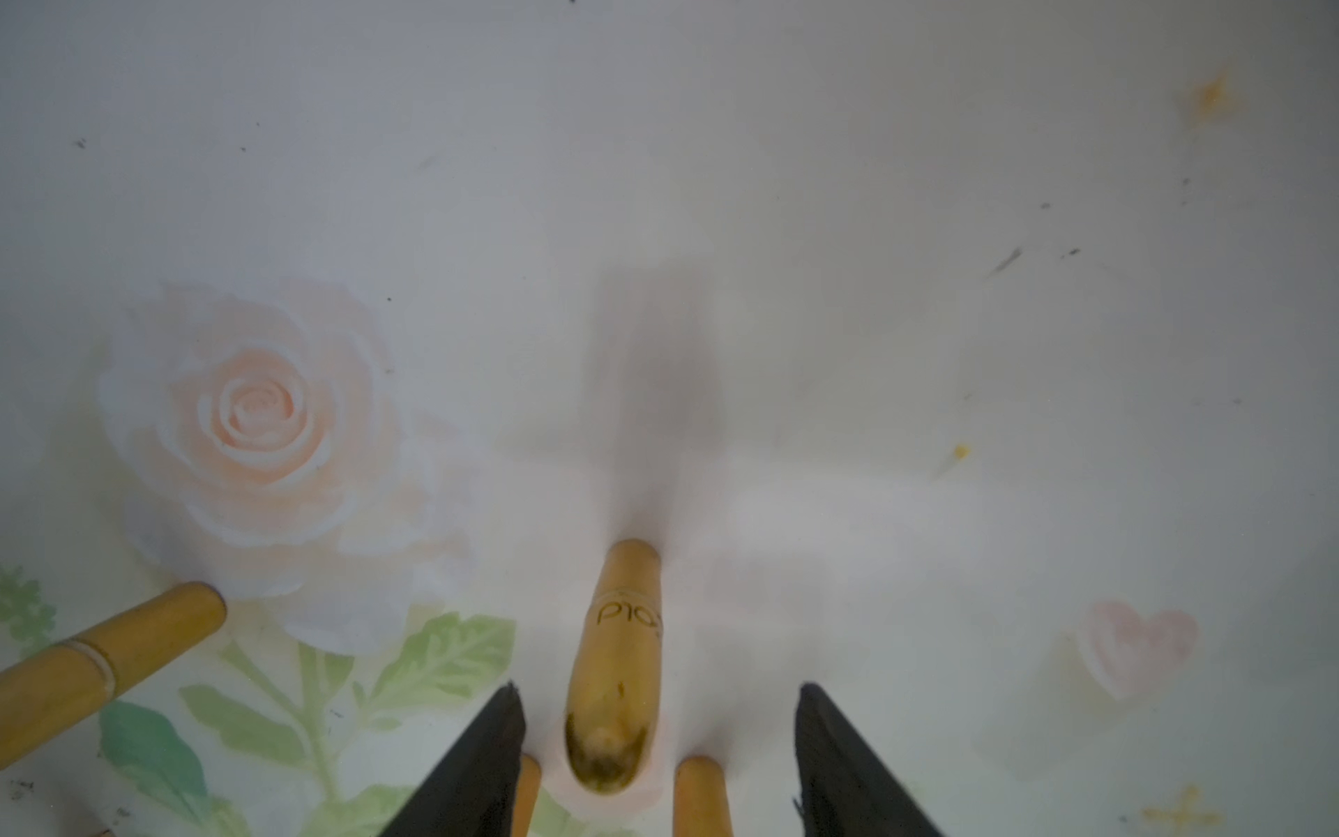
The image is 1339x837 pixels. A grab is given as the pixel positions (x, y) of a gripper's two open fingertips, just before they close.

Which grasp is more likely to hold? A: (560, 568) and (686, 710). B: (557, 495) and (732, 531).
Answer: A

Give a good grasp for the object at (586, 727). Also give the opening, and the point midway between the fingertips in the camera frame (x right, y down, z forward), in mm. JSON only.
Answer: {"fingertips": [[540, 628], [707, 657]], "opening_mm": 41, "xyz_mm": [-8, 47, 114]}

